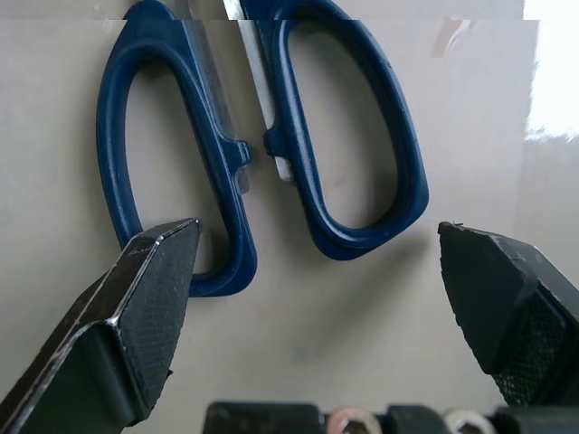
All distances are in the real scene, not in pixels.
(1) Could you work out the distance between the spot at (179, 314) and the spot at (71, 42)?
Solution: 3.2 in
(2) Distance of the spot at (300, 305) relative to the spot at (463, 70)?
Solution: 3.4 in
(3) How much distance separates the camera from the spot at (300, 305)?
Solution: 4.4 in
